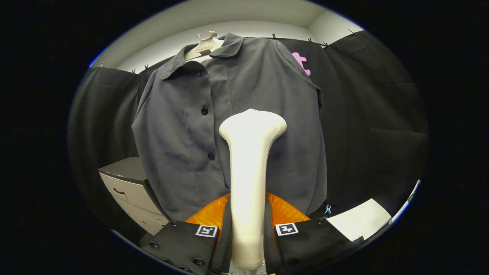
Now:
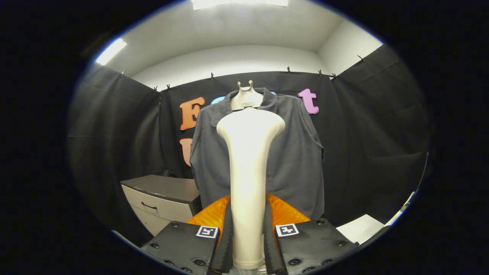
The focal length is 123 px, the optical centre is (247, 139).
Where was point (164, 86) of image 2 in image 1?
[142, 68]
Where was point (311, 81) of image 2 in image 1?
[300, 48]
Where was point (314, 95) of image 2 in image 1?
[304, 59]
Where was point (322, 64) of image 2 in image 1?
[313, 36]
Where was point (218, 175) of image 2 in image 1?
[163, 142]
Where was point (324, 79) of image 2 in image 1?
[315, 47]
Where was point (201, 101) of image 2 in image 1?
hidden
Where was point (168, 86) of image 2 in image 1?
[146, 66]
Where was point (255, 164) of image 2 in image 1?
moved
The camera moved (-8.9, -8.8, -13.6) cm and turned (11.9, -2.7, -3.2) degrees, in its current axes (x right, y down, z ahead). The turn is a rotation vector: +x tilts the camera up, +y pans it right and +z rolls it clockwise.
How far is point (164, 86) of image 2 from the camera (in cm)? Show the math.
In image 1: (142, 68)
Lens distortion: too large to triangulate
Estimated depth ≈ 114.4 cm
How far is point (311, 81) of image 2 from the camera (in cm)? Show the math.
In image 1: (300, 48)
Lens distortion: too large to triangulate
Estimated depth ≈ 101.8 cm
